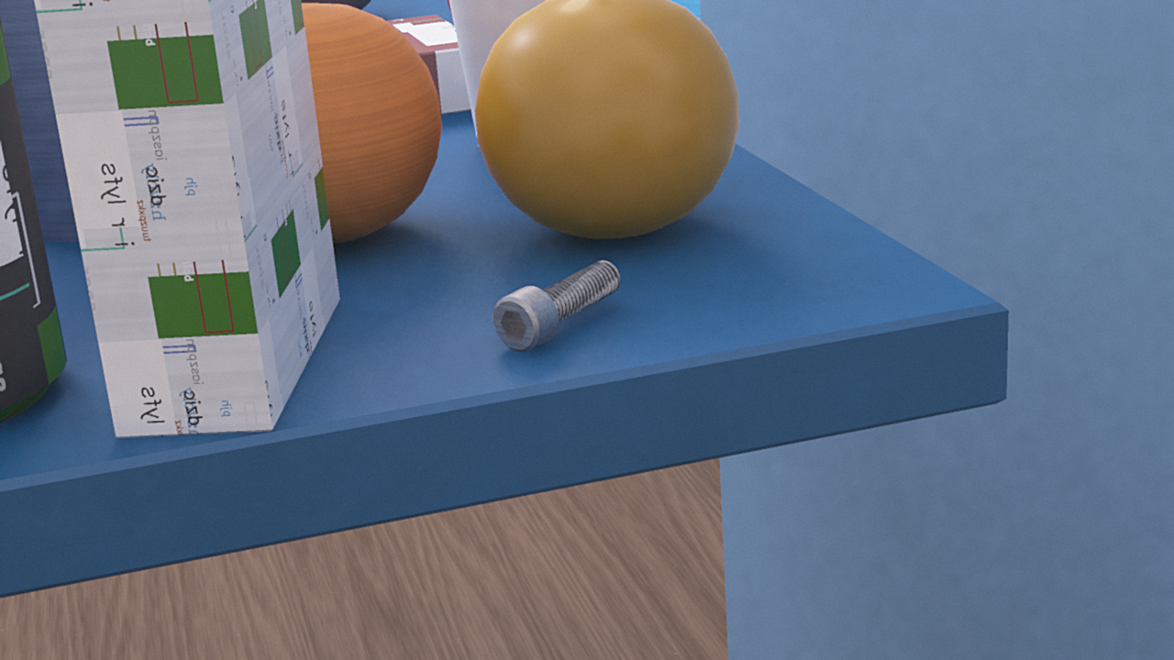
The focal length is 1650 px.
**closer one? the surface at (x=1172, y=477) / the bolt at (x=550, y=306)**
The bolt at (x=550, y=306)

**Measure how much further back the surface at (x=134, y=623) is relative to the surface at (x=840, y=38).**
57.9 cm

**please estimate depth for the surface at (x=485, y=272)**
49.8 cm

**Compute the depth of the surface at (x=172, y=210) in camera coordinates.**
37.7 cm

**The surface at (x=435, y=406) — depth?**
40.7 cm

